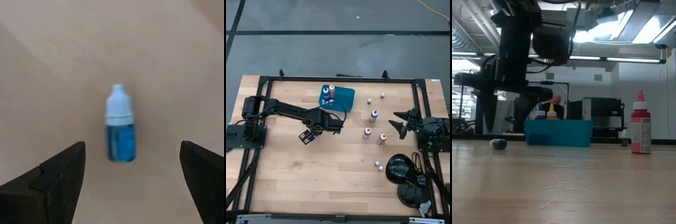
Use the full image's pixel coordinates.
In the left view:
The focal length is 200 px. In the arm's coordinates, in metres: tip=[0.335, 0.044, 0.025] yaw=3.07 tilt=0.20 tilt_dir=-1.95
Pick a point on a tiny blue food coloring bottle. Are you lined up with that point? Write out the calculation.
Tiny blue food coloring bottle: at (120, 134)
Going straight down, the gripper lands at: (122, 139)
Gap right in the picture: about -0.001 m
Gap up in the picture: about 0.002 m
Picture right, in the arm's axes = (cos(yaw), sin(yaw)) = (cos(3.07), sin(3.07)) = (-0.997, 0.072)
Picture up, in the arm's axes = (-sin(yaw), cos(yaw)) = (-0.072, -0.997)
Move = gap right * picture right + gap up * picture up = -0.001 * (-0.997, 0.072) + 0.002 * (-0.072, -0.997) = (0.001, -0.002) m
Goal = tip + move = (0.335, 0.044) + (0.001, -0.002) = (0.336, 0.042) m
Distance to move = sqrt(0.001^2 + (-0.002)^2) = 0.002 m
Lined up (within 0.02 m)? 0.002 < 0.02, so yes
